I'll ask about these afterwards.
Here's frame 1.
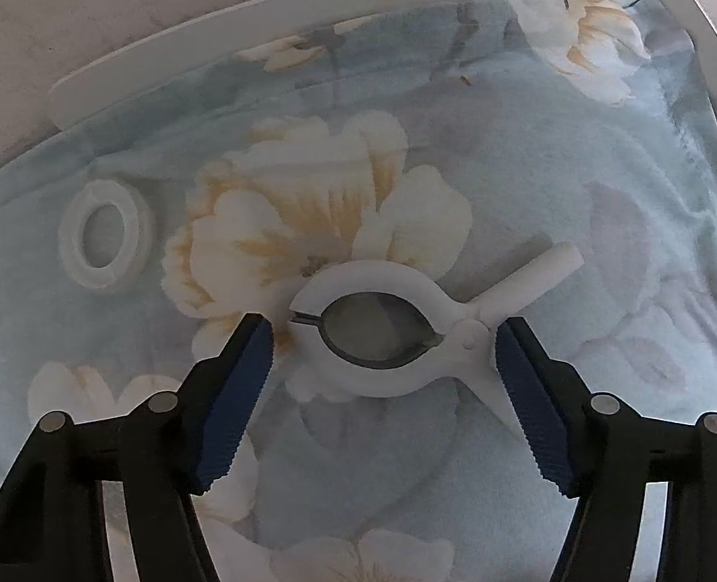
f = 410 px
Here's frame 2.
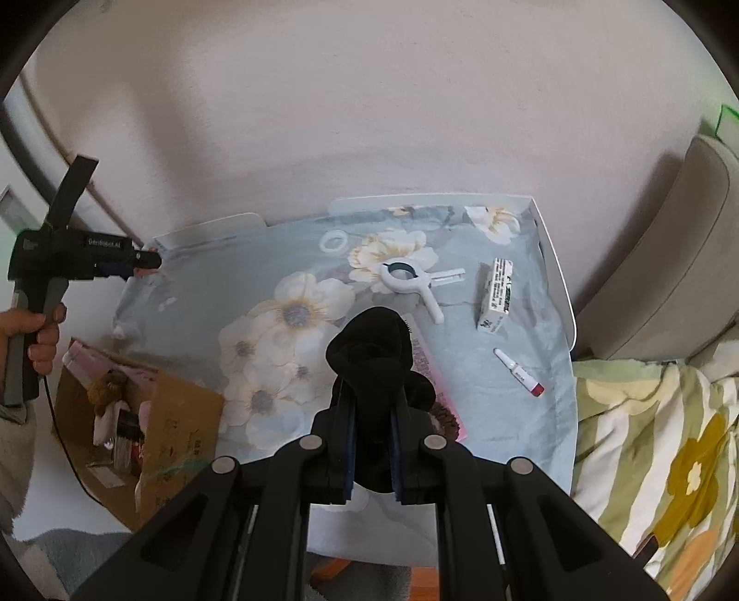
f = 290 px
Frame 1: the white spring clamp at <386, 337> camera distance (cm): 12
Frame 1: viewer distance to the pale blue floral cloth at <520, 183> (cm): 12
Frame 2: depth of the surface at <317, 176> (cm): 30
